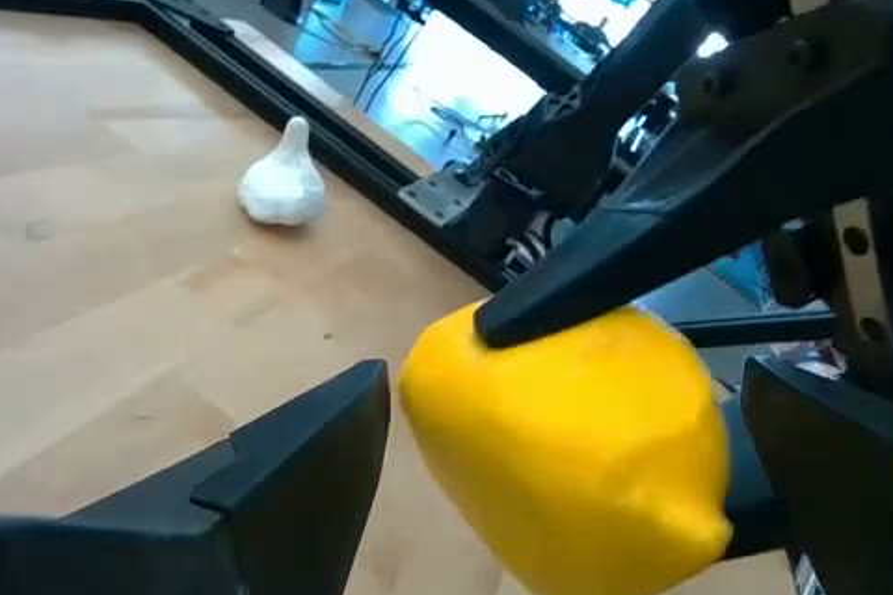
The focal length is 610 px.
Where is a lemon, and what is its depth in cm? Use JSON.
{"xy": [570, 434], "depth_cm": 8.5}
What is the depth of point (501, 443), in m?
0.09
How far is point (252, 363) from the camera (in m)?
0.31
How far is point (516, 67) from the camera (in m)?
1.06
